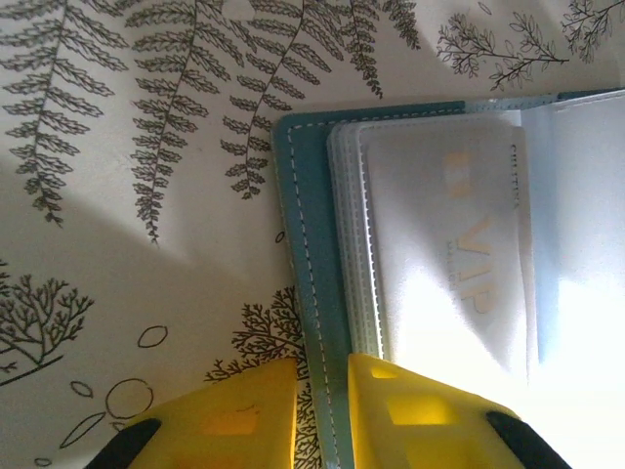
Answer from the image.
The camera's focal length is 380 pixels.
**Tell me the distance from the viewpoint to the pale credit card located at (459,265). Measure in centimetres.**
10.0 centimetres

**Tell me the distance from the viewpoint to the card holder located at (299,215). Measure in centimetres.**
8.7 centimetres

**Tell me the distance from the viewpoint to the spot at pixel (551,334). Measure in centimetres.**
12.7 centimetres

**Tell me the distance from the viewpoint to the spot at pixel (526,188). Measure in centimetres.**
10.9 centimetres

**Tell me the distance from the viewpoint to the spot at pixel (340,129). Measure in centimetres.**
8.5 centimetres

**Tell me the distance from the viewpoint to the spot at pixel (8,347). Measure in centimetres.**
7.1 centimetres

